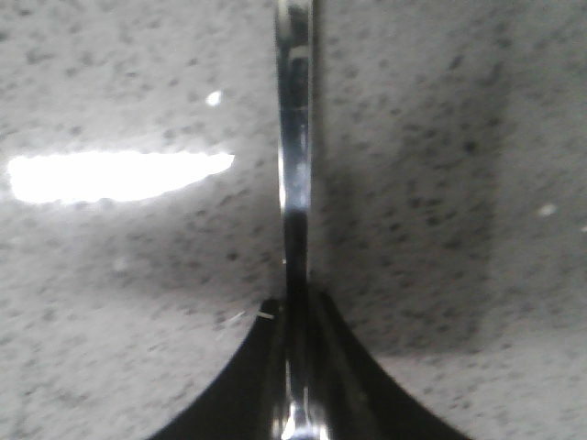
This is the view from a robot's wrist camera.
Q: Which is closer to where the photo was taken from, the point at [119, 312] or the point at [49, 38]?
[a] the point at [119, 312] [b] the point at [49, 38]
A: b
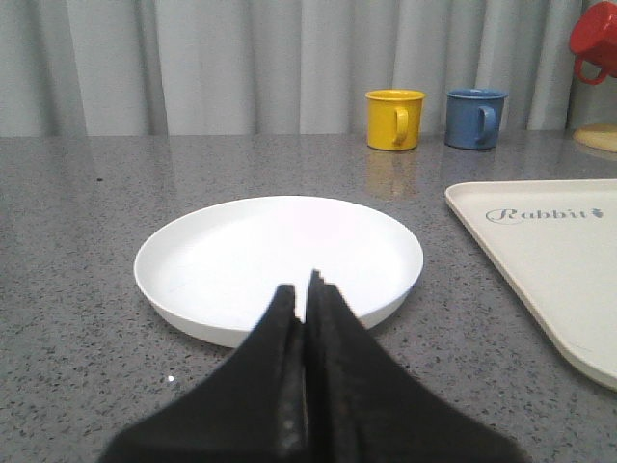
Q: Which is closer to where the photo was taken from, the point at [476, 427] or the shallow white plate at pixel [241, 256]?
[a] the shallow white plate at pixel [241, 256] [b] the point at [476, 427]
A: b
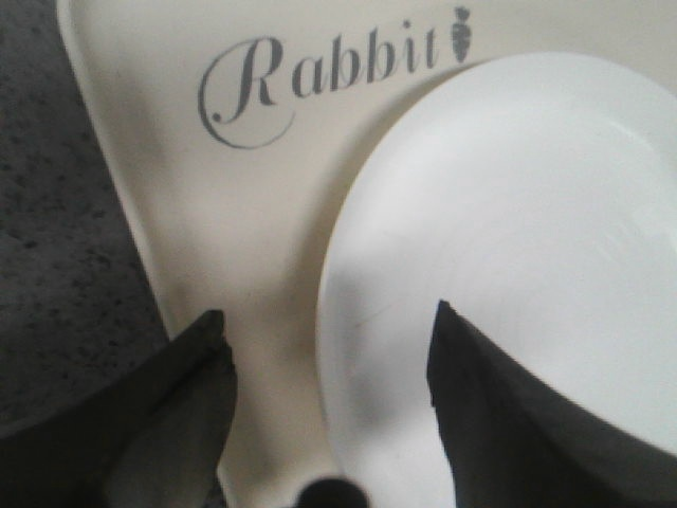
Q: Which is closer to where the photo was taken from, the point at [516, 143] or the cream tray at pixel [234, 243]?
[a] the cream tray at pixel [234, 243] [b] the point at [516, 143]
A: a
